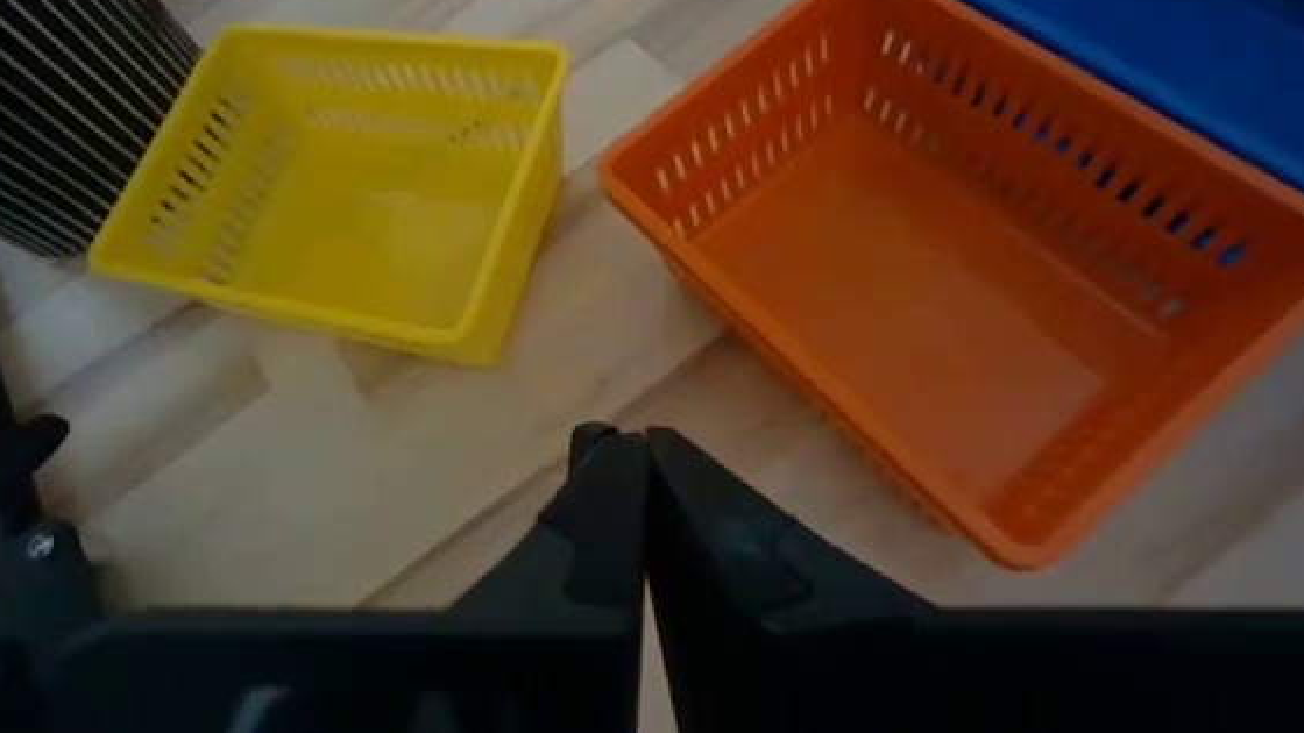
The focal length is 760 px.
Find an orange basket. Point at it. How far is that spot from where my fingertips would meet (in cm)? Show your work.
Where the fingertips would meet: at (651, 469), depth ≈ 11.0 cm
Orange basket: at (1011, 271), depth ≈ 25.0 cm
Forward = object depth - fingertip depth = 25.0 - 11.0 = 14.0 cm
Right of the fingertips ≈ 13.3 cm
Down from the fingertips ≈ -4.1 cm
Distance = √(forward² + right² + down²) = √(14.0² + 13.3² + (-4.1)²) = 19.7 cm
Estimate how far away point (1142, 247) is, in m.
0.222
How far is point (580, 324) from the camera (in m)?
0.276
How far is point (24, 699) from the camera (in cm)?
24.3
